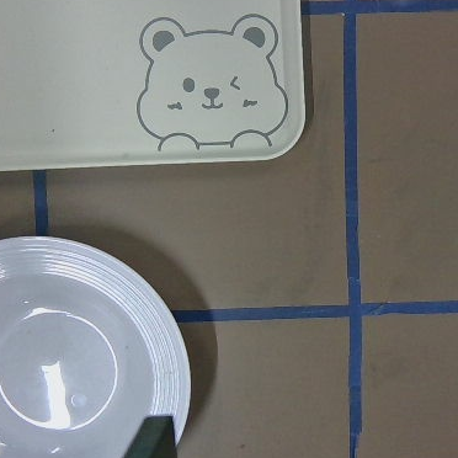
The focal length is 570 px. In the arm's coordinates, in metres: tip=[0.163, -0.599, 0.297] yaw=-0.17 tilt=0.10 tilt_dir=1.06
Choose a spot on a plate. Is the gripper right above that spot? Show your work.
Plate: at (46, 347)
Where the gripper would land: (308, 284)
Gap right in the picture ≈ -0.206 m
Gap up in the picture ≈ -0.045 m
Picture right, in the arm's axes = (cos(yaw), sin(yaw)) = (cos(-0.17), sin(-0.17)) = (0.986, -0.169)
Picture up, in the arm's axes = (-sin(yaw), cos(yaw)) = (0.169, 0.986)
Move = gap right * picture right + gap up * picture up = -0.206 * (0.986, -0.169) + (-0.045) * (0.169, 0.986) = (-0.211, -0.010) m
New position = tip + move = (0.163, -0.599) + (-0.211, -0.010) = (-0.048, -0.609) m
Length of the move = sqrt((-0.211)^2 + (-0.010)^2) = 0.211 m
Lined up (within 0.02 m)? 0.211 >= 0.02, so no
